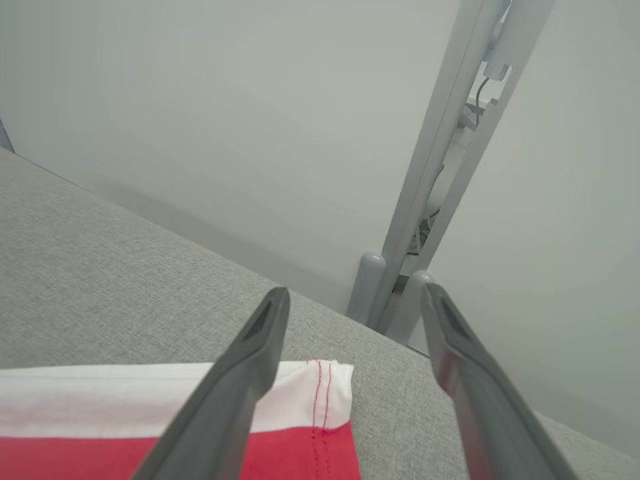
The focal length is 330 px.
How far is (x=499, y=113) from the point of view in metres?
0.32

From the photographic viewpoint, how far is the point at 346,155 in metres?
0.43

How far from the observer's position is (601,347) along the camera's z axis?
0.35 meters

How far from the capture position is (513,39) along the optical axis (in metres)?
0.29

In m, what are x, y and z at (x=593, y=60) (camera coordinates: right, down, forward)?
(0.234, -0.155, 0.265)

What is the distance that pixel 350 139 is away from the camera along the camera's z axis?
41.9cm

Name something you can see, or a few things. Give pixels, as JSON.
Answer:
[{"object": "garment", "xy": [91, 400]}, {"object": "grey metal post", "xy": [429, 141]}]

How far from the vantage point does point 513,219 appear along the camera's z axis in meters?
0.36

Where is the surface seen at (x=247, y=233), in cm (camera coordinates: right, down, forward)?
(-11.8, -1.1, 55.3)

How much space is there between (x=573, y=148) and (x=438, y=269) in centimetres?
20.4

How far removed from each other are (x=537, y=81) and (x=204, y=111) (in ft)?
1.40

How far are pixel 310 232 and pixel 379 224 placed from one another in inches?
4.53

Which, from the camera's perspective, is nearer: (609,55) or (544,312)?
(609,55)

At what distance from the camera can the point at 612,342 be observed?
0.34 metres

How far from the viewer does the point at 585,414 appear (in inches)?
15.69

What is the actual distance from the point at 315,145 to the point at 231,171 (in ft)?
0.51

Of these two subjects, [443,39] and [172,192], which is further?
[172,192]

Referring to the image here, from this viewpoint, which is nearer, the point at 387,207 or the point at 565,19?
the point at 565,19
